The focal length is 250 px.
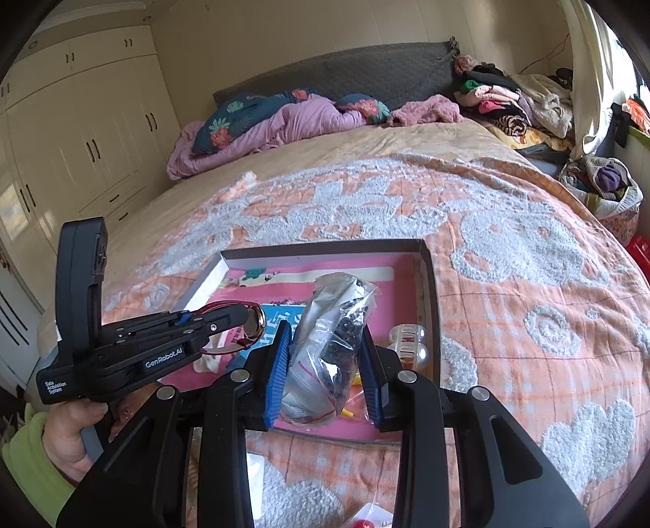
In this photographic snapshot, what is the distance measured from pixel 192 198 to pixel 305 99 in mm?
1130

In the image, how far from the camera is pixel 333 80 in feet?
5.009

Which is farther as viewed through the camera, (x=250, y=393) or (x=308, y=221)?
(x=308, y=221)

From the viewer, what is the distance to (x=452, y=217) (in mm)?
370

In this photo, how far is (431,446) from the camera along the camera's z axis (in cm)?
4.7

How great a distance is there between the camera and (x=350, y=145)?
918mm

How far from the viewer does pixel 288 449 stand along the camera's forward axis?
0.169 metres

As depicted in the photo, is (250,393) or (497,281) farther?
(497,281)

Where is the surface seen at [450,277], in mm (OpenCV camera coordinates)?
(152, 13, 269)

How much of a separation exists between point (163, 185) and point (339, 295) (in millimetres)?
2782

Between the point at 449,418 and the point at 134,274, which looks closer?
the point at 449,418

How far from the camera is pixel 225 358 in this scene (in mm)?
249

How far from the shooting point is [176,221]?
72.7 centimetres

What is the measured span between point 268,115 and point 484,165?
1269 mm

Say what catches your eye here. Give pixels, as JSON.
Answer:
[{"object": "upright clear plastic bag", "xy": [329, 345]}]

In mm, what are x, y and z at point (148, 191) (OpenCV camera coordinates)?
(-1763, -766, 1984)

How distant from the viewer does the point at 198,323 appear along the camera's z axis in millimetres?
155

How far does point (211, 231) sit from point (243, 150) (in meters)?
1.055
